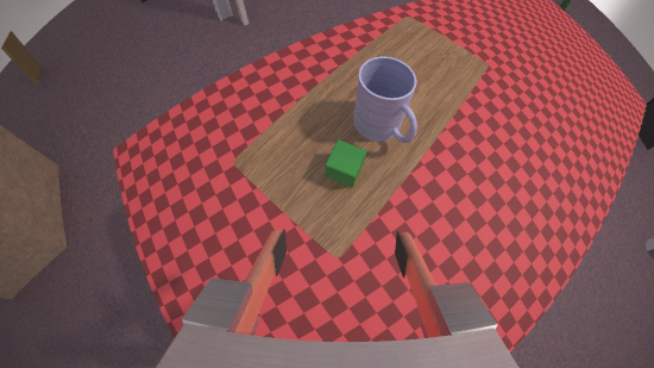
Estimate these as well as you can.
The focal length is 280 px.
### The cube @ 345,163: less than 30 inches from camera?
yes

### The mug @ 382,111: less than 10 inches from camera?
no

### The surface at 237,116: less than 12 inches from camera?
no

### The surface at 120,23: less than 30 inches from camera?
no

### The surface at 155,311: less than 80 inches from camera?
yes

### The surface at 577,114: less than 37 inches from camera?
yes

